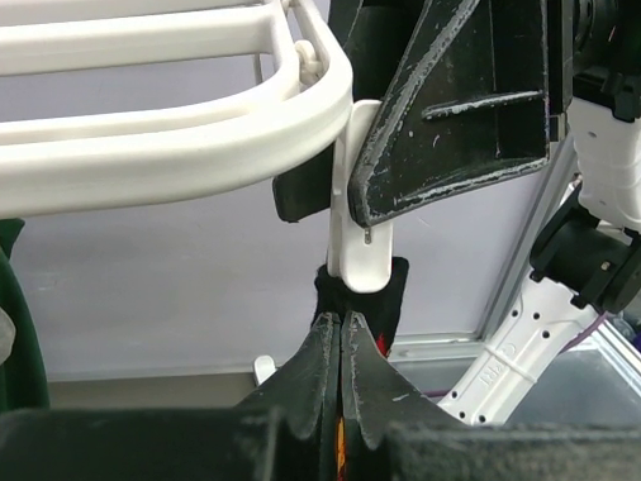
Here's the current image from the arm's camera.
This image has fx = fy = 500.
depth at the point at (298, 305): 73 cm
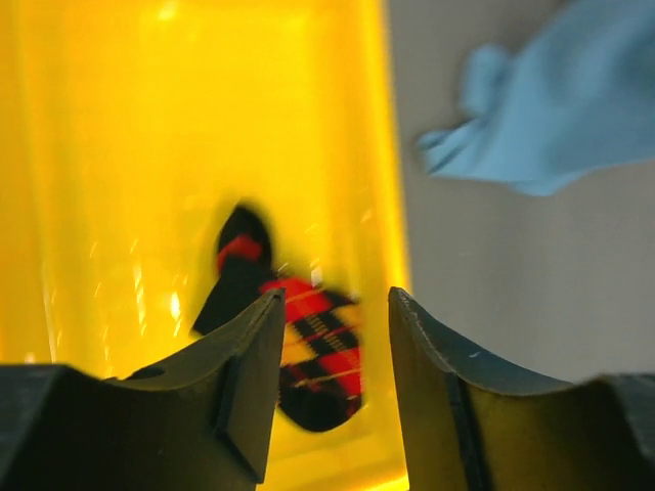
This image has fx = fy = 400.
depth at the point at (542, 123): 35 cm
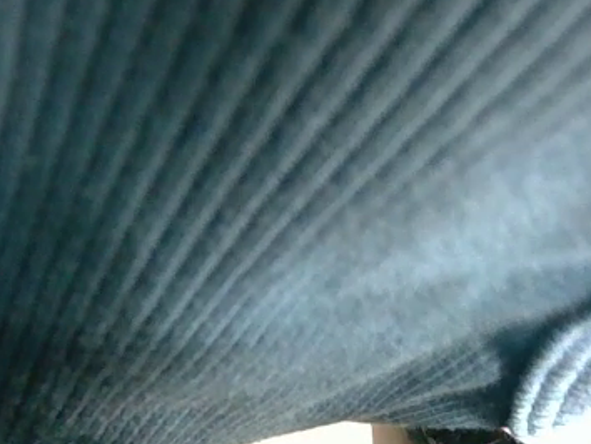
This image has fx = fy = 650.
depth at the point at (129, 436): 8 cm
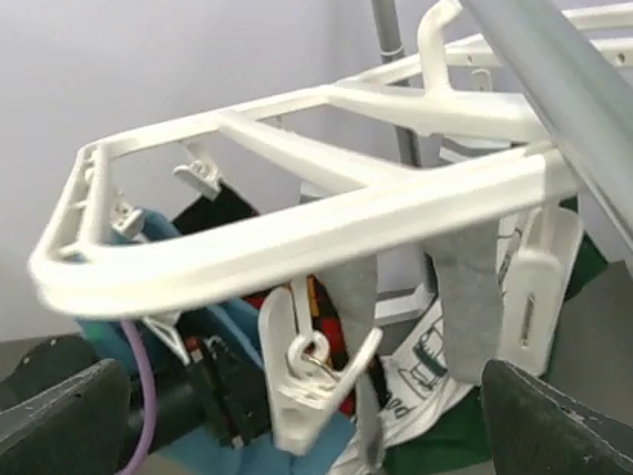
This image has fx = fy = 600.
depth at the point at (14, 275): 90 cm
